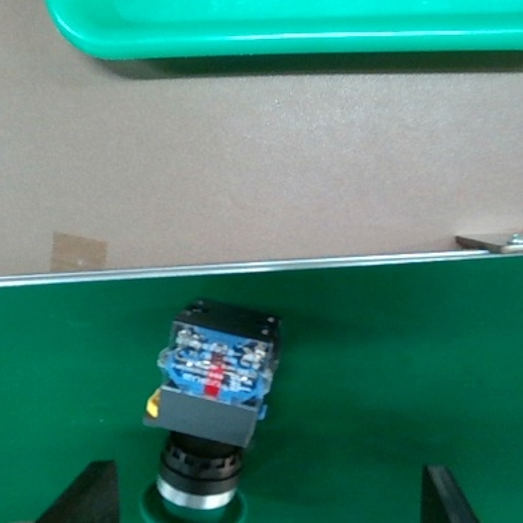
To line the gripper up with the green tray at (115, 12), it should move 3 inches left and 7 inches up.
The camera sees the green tray at (115, 12) at a depth of 9 inches.
